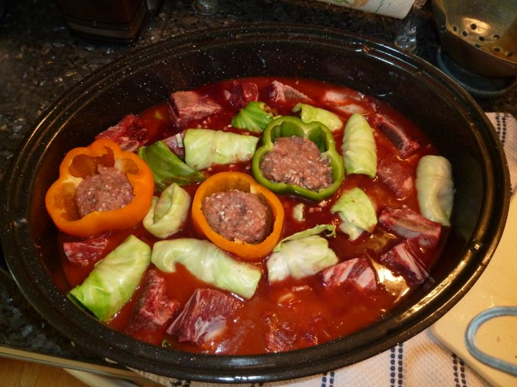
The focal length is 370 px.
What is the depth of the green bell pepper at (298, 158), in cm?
41.8
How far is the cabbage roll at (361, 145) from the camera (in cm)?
41.8
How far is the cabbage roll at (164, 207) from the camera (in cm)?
37.7
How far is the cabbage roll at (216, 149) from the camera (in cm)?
41.0
